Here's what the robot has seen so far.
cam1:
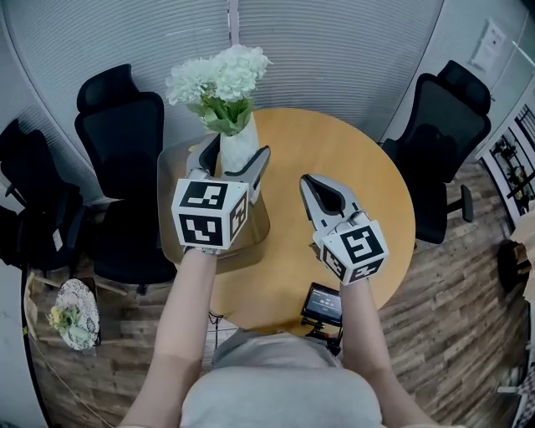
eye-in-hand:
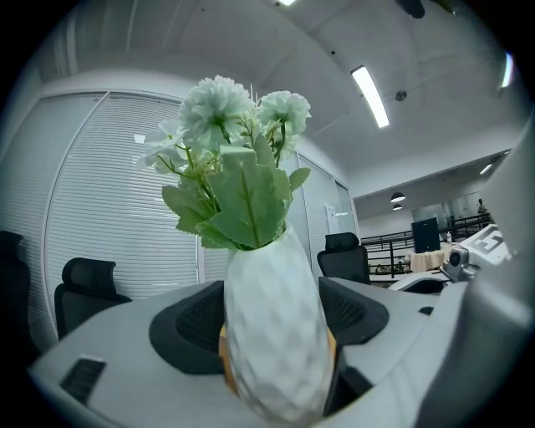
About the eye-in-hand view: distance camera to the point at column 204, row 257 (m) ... 0.71
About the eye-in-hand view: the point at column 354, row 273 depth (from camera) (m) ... 0.95
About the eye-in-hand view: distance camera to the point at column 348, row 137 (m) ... 2.44
